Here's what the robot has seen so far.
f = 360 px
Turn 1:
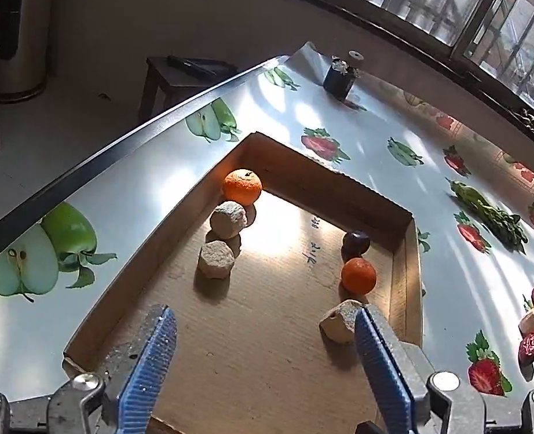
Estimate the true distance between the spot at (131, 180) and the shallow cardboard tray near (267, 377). 7.6 in.
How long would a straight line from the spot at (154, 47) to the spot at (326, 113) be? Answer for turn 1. 48.7 in.
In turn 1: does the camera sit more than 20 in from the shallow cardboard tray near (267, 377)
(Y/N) N.
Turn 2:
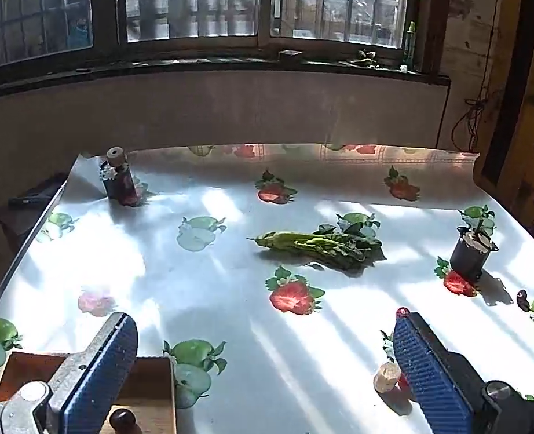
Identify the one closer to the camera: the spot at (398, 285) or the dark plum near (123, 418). The dark plum near (123, 418).
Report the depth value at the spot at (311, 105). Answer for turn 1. 23.7 in.
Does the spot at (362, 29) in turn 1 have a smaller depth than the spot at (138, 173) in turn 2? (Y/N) N.
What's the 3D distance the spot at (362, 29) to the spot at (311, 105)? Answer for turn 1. 32.7 in.
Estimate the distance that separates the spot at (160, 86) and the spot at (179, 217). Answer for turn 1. 39.7 in.
